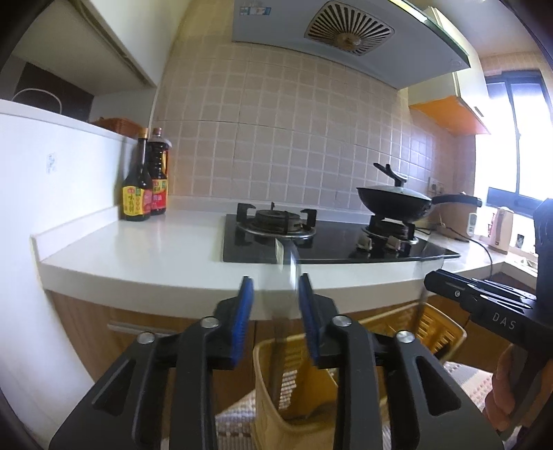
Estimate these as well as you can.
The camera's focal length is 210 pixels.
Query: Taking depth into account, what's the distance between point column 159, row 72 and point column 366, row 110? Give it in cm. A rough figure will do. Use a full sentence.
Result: From point column 159, row 72 to point column 366, row 110 it is 94 cm.
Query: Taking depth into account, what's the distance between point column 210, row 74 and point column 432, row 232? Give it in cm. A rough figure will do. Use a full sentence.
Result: From point column 210, row 74 to point column 432, row 232 it is 131 cm.
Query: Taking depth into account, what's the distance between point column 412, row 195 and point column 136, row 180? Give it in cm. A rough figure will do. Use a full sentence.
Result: From point column 412, row 195 to point column 136, row 180 it is 82 cm.
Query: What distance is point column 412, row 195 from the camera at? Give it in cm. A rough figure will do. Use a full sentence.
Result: Point column 412, row 195 has a depth from the camera of 55 cm.
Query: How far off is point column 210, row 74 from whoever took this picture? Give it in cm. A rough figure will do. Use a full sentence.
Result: Relative to the camera, point column 210, row 74 sits at a depth of 67 cm.
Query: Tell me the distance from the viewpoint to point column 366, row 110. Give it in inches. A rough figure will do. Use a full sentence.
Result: The distance between the lens and point column 366, row 110 is 33 in.
